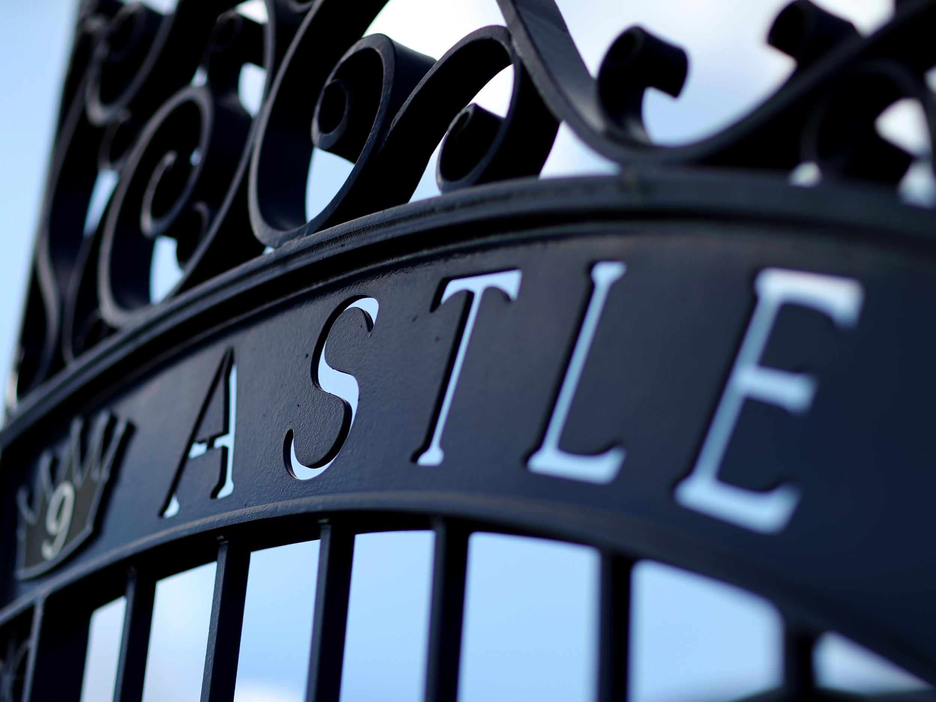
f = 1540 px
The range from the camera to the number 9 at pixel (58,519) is 124.0 centimetres.
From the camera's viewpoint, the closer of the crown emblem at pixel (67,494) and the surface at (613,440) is the surface at (613,440).
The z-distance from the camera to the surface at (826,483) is 74.9 centimetres.
